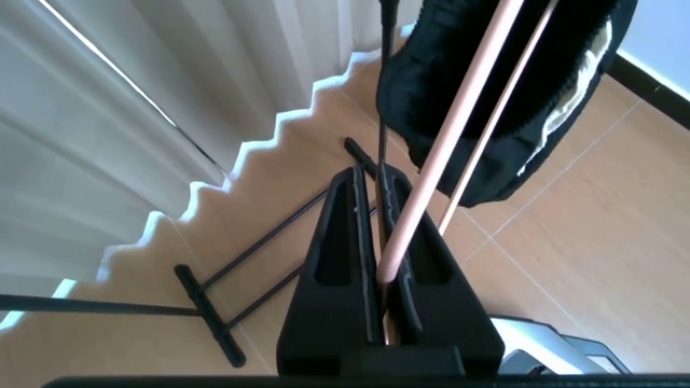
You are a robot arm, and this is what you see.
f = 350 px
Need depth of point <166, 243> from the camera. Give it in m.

1.31 meters.

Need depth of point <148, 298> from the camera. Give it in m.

1.24 meters.

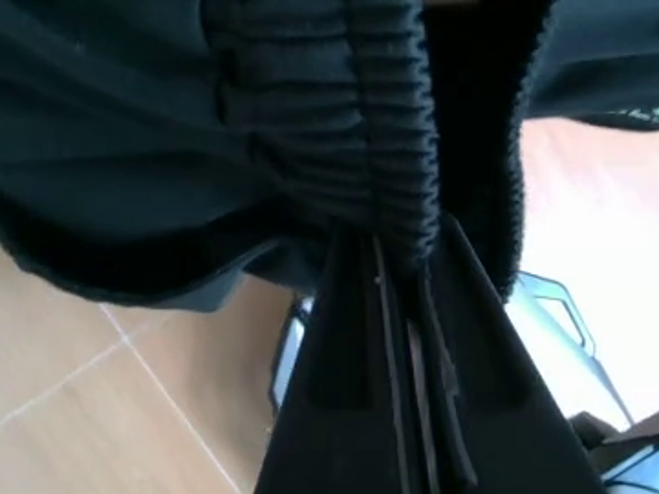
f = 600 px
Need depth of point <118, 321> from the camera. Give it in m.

1.22 meters.

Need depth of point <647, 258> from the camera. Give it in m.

1.29 meters.

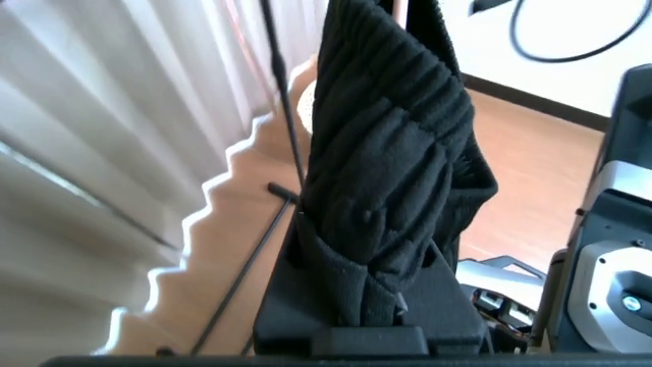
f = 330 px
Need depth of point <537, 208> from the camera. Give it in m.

1.41 meters.

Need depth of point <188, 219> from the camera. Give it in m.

1.46 meters.

